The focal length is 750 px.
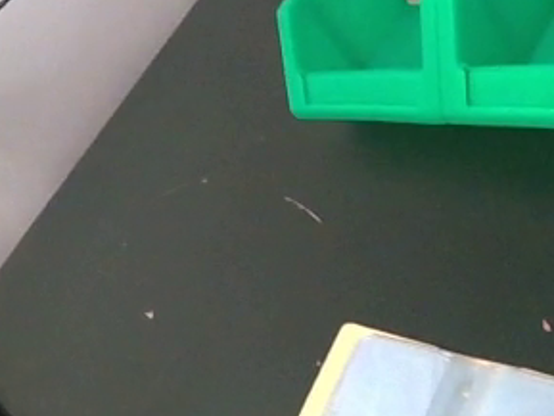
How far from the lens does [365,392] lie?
36.0 centimetres

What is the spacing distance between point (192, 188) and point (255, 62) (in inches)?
4.92

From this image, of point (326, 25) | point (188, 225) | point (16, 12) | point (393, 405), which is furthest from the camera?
point (16, 12)

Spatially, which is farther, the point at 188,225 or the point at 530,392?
the point at 188,225

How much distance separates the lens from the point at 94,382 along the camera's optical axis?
0.503 m

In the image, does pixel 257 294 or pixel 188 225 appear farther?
pixel 188 225

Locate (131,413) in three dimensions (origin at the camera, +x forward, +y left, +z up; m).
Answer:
(0.461, 0.092, -0.129)

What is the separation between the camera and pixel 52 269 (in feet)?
2.063

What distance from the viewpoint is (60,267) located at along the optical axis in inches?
24.57

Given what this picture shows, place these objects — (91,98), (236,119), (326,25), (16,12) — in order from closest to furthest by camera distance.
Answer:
(326,25) → (236,119) → (16,12) → (91,98)

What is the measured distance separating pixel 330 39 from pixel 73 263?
0.281 metres

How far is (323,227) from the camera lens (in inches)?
17.98

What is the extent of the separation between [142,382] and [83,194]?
254 millimetres

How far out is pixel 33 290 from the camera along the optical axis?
63.0cm

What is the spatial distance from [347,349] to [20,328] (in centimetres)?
33.4

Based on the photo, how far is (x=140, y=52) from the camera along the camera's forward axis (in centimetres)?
80.9

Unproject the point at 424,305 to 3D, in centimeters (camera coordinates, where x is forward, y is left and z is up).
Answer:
(37.7, -7.4, -4.9)

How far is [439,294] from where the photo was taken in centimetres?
37.6

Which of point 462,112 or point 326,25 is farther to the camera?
point 326,25

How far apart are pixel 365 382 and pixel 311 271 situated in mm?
92

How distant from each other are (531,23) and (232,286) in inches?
9.05

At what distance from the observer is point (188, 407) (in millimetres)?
434

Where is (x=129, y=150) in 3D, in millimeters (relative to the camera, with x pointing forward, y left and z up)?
(669, 132, 50)
